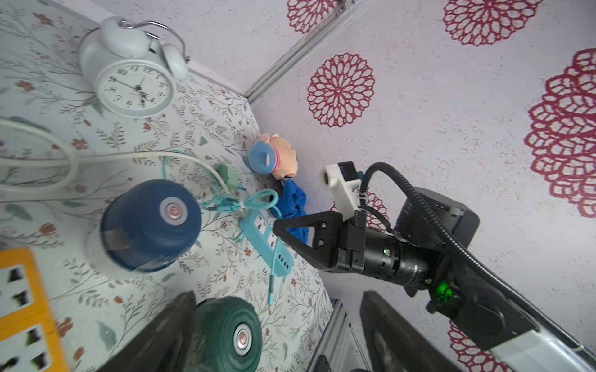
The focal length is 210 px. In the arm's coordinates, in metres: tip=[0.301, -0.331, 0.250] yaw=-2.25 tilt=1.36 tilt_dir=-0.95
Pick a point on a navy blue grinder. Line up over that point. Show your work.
Navy blue grinder: pixel (149, 222)
Going straight down, the gripper lands at: (90, 352)
Error right in the image ≈ -0.033 m (as if seen from straight overhead; perspective puts the point's pixel right of the landing spot)
Error up in the image ≈ 0.079 m
Image right, in the arm's axes = (cos(yaw), sin(yaw)) = (cos(-2.25), sin(-2.25)) = (-0.628, -0.778)
Image up, in the arm's axes = (-sin(yaw), cos(yaw)) = (0.778, -0.628)
Move = error right × image right + error up × image up = -0.033 × (-0.628, -0.778) + 0.079 × (0.778, -0.628) = (0.082, -0.024) m
New position = tip + move = (0.301, -0.331) + (0.082, -0.024) = (0.383, -0.355) m
Length of the move = √(0.082² + (-0.024)²) = 0.085 m
Lined up to begin with (within 0.02 m)? 0.085 ≥ 0.02, so no
